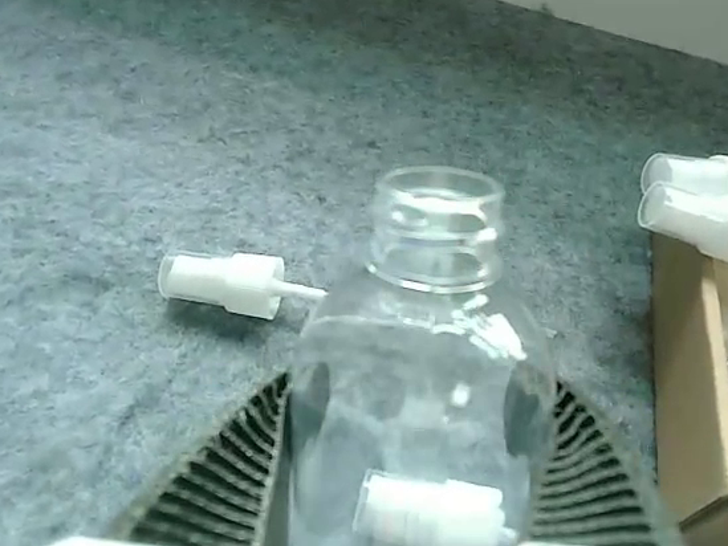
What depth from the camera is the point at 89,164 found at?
267mm

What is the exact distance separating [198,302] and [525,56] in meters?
0.262

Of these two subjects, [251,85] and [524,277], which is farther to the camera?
[251,85]

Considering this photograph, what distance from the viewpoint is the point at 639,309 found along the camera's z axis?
0.251 metres

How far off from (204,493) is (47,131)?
244 mm

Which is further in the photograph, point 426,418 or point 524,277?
point 524,277

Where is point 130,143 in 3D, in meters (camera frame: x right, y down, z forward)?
(-0.106, -0.059, 0.279)

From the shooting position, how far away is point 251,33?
0.349 meters

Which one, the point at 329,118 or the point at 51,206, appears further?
the point at 329,118

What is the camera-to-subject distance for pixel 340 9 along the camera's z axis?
0.378m

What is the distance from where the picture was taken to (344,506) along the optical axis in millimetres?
101

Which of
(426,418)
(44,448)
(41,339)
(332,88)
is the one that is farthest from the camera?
(332,88)

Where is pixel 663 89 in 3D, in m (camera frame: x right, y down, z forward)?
(0.188, -0.115, 0.365)

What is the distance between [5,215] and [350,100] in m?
0.169

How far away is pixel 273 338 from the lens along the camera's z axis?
222 millimetres

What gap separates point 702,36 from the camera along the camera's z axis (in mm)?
387

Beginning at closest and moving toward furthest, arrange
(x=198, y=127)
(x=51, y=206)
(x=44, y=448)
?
(x=44, y=448)
(x=51, y=206)
(x=198, y=127)

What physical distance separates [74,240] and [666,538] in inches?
8.96

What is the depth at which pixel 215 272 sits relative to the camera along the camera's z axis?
0.216 meters

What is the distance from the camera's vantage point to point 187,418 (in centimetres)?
20.0

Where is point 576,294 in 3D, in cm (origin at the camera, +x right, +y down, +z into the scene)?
(9.1, 0.9, 25.2)

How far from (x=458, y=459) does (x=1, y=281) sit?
196 millimetres

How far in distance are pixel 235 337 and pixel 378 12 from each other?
0.841ft
